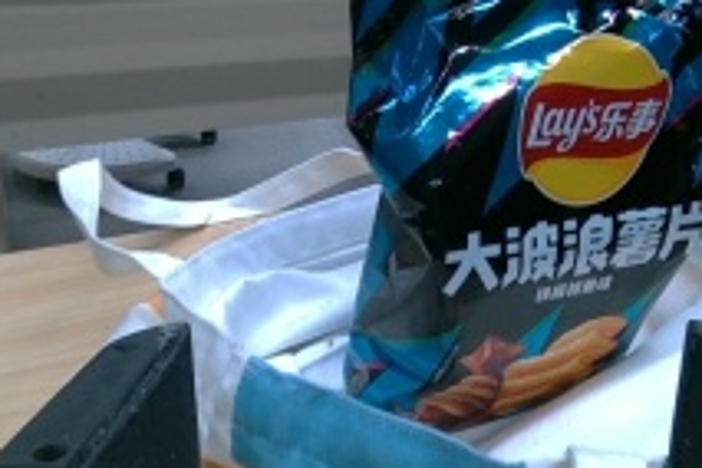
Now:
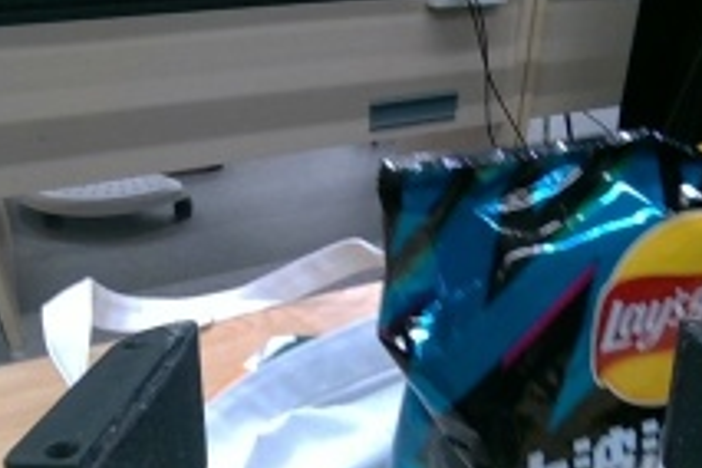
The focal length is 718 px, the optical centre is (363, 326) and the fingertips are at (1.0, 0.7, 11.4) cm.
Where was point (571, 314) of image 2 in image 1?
[503, 111]
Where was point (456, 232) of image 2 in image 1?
[410, 32]
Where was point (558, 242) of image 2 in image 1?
[494, 47]
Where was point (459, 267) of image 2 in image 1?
[412, 63]
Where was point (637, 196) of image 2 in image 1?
[558, 16]
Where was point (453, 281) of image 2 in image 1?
[407, 76]
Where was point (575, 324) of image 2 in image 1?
[505, 120]
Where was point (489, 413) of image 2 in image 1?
[434, 189]
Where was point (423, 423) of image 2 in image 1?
[384, 225]
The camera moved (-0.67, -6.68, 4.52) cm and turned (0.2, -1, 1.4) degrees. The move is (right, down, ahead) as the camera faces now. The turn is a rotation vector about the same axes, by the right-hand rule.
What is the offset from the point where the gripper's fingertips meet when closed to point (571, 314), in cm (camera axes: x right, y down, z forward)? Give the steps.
In image 1: (503, 111)
Lens distortion: small
With the camera's turn undone = (503, 111) rotated by (-0.2, 1, -1.4) degrees = (511, 109)
Disparity in y = 109 − 314 = -205 px
Pixels from centre = 109 − 326 = -217 px
Depth = (focal length × move down − pixels from centre × move ahead) / disparity = (718 × (-6.68) − (-217) × 4.52) / (-205) = (-4796.24 − (-980.84)) / (-205) = -3815.4 / (-205) = 18.6 cm
Right of the camera = (x − centre x) × depth / focal length = (571 − 363) × 18.6 / 718 = 5.4 cm
Down from the camera = (y − centre y) × depth / focal length = (314 − 326) × 18.6 / 718 = -0.3 cm
Offset = (right, down, depth) − fingertips = (5.4, -0.3, 18.6) − (1.0, 0.7, 11.4) = (4.4, -1.0, 7.2) cm
If I closed now, would that point be between the fingertips? no
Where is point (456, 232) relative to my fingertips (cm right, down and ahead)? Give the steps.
In image 1: (410, 32)
Lens distortion: small
With the camera's turn undone = (410, 32) rotated by (-0.2, 1, -1.4) degrees = (415, 33)
Disparity in y = 33 − 232 = -199 px
Pixels from centre = 33 − 326 = -293 px
Depth = (focal length × move down − pixels from centre × move ahead) / disparity = (718 × (-6.68) − (-293) × 4.52) / (-199) = (-4796.24 − (-1324.36)) / (-199) = -3471.88 / (-199) = 17.4 cm
Right of the camera = (x − centre x) × depth / focal length = (456 − 363) × 17.4 / 718 = 2.3 cm
Down from the camera = (y − centre y) × depth / focal length = (232 − 326) × 17.4 / 718 = -2.3 cm
Offset = (right, down, depth) − fingertips = (2.3, -2.3, 17.4) − (1.0, 0.7, 11.4) = (1.3, -3.0, 6.0) cm
If I closed now, would that point be between the fingertips? no
